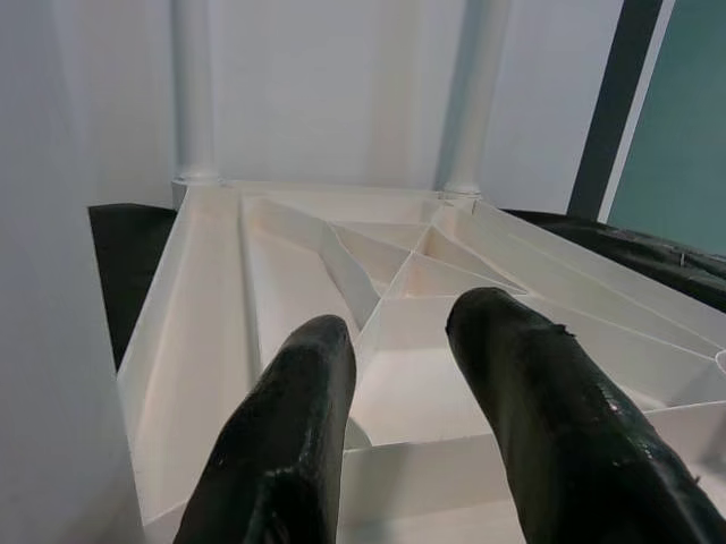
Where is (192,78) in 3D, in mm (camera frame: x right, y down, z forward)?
(-187, -206, 488)

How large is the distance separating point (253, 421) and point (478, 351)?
45mm

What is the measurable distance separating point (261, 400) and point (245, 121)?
0.544 metres

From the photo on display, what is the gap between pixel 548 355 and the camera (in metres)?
0.070

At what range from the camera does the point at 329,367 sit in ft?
0.248

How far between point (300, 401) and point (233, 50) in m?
0.556

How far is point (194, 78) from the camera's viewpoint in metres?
0.489

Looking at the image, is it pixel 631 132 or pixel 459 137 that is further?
pixel 631 132

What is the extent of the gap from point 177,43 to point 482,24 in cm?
31.8

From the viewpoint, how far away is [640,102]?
2.513 feet

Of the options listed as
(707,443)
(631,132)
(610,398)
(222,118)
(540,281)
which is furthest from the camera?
(631,132)

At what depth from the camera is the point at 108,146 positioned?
0.511 m

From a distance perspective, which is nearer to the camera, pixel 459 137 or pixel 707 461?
pixel 707 461

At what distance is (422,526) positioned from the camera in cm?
13.5

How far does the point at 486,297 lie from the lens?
94mm

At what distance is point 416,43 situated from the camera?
1.978ft

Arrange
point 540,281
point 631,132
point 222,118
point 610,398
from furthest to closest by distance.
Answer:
point 631,132 → point 222,118 → point 540,281 → point 610,398

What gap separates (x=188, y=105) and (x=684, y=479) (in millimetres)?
538

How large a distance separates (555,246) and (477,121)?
19.0 centimetres

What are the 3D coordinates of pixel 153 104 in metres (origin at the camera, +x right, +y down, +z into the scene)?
(-0.240, -0.187, 0.513)

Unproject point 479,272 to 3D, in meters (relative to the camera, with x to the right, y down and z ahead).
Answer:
(0.101, 0.001, 0.417)

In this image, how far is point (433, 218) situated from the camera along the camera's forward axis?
521mm

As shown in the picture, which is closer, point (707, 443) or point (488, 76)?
point (707, 443)
